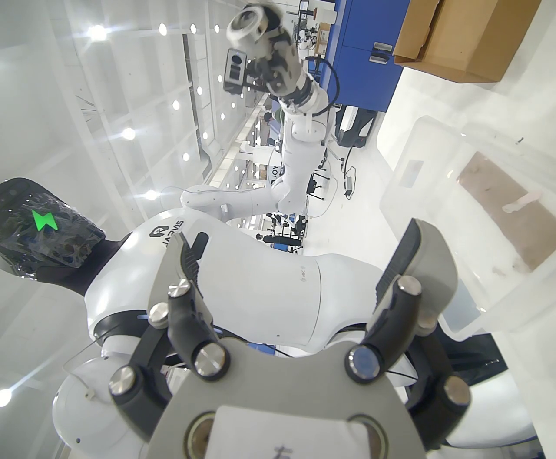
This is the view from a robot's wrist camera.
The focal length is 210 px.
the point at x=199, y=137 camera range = 521.9 centimetres
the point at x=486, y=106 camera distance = 32.9 centimetres
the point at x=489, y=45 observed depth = 27.3 centimetres
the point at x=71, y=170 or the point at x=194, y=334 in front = the point at x=194, y=334
